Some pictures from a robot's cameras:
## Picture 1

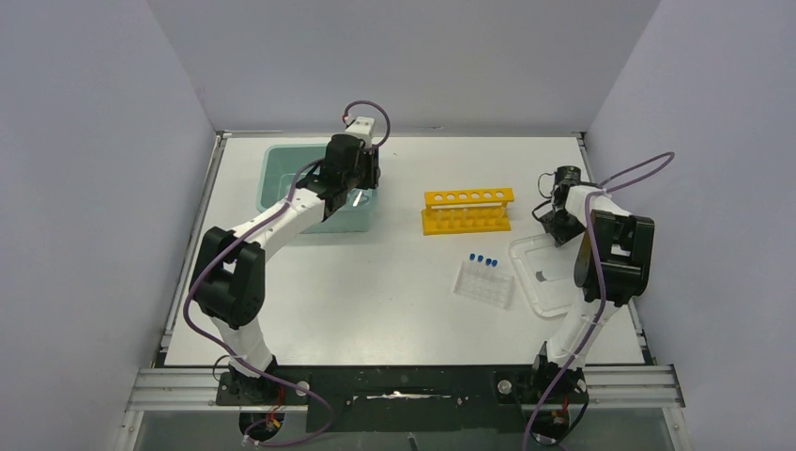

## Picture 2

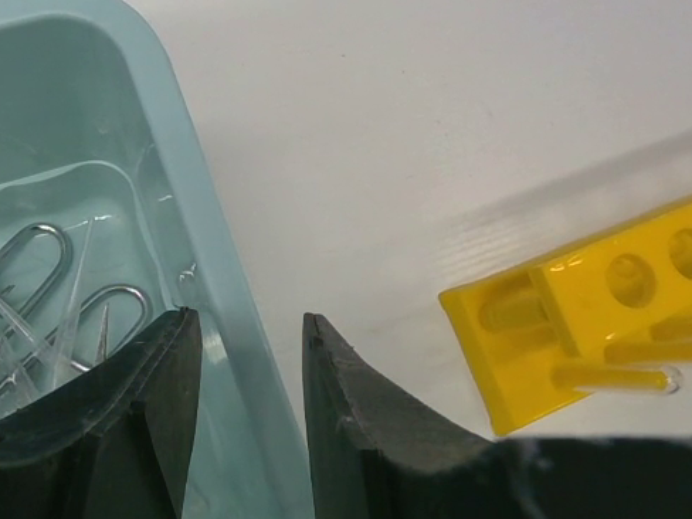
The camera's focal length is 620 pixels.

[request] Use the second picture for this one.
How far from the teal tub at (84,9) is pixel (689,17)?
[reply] Approximately 15.5 inches
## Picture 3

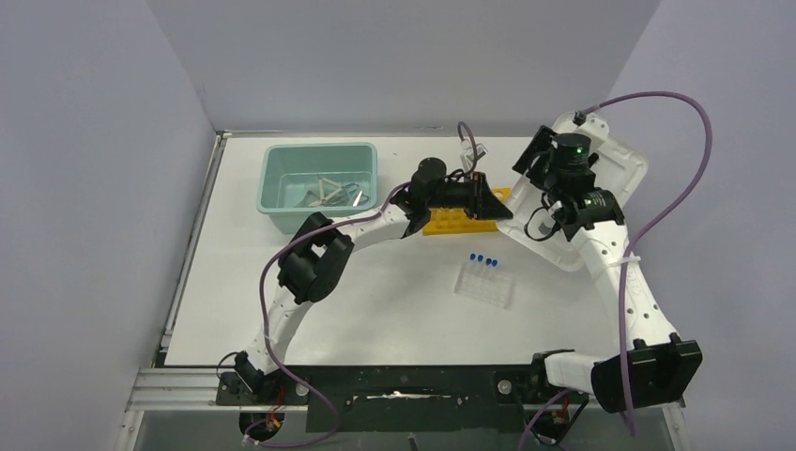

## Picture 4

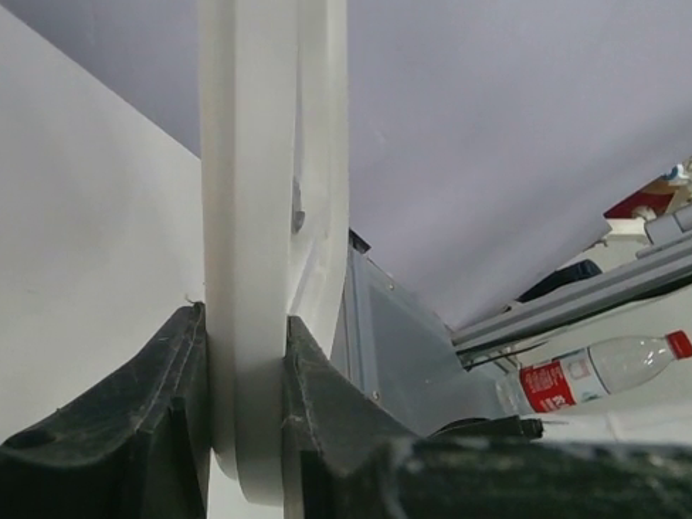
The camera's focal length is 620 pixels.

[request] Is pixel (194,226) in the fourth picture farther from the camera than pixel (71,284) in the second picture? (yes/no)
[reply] Yes
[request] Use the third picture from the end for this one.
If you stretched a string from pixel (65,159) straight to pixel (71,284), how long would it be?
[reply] Approximately 2.6 inches
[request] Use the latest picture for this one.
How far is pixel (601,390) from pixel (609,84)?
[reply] Approximately 14.7 inches
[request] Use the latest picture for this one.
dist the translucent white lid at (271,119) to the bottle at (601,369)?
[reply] Approximately 30.8 inches
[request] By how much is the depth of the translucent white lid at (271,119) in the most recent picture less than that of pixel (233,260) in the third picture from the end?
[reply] 2.6 inches
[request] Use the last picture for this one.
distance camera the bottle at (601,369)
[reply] Approximately 31.4 inches
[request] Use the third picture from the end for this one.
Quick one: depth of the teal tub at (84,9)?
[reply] Approximately 6.6 inches
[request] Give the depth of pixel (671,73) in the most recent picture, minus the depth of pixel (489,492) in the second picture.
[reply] 23.7 inches
